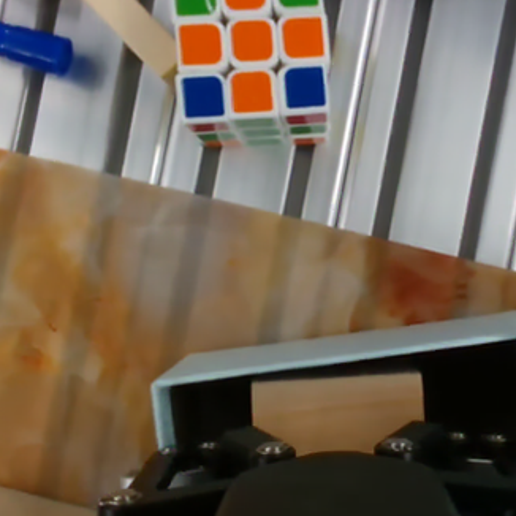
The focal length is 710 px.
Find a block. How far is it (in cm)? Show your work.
Pixel: (331, 413)
Edge pixels: (254, 419), (423, 410)
Apparent span = √((423 - 254)² + (419 - 410)²) = 169 px
Physical span ≈ 5.9 cm
Depth = focal length · physical span / apparent span = 710 · 5.9 / 169 = 24.8 cm
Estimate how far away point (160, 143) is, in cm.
31.0
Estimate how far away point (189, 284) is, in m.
0.309
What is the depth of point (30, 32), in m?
0.293
